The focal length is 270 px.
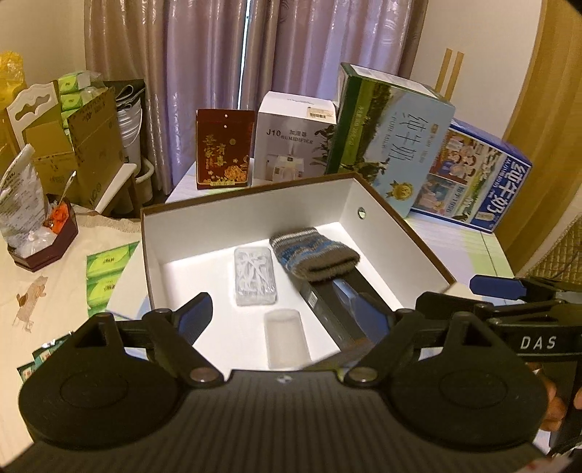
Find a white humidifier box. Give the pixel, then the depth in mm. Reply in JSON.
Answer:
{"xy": [295, 146], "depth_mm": 463}

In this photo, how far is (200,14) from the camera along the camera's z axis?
0.973 m

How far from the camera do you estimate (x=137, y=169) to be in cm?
129.5

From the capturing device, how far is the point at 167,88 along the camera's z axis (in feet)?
4.034

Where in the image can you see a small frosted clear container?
(287, 342)

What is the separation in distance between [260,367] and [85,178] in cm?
95.9

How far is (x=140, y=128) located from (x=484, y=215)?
1557 mm

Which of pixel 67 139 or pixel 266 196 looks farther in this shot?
pixel 67 139

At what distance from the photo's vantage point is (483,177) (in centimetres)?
47.9

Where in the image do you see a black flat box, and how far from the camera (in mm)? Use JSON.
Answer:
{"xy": [335, 309], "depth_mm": 336}

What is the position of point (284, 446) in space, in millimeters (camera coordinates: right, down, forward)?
(0, 40, 39)

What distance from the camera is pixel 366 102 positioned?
15.27 inches

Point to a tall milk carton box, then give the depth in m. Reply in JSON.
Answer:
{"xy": [389, 142], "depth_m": 0.435}

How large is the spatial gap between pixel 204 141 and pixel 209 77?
3.307 ft

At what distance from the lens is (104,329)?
7.5 centimetres

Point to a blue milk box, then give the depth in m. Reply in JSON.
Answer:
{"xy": [473, 175], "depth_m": 0.484}

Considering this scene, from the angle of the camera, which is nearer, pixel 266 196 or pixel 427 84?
pixel 266 196

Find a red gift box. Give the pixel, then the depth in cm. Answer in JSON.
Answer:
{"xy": [224, 149], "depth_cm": 48.6}

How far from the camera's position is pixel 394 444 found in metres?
0.036

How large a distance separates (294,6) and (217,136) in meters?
0.992

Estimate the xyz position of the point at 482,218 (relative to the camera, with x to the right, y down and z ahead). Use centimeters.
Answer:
(49.8, -3.0, 54.9)

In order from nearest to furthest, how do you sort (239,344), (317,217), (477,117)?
1. (239,344)
2. (317,217)
3. (477,117)

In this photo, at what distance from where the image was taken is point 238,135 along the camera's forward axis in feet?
1.549
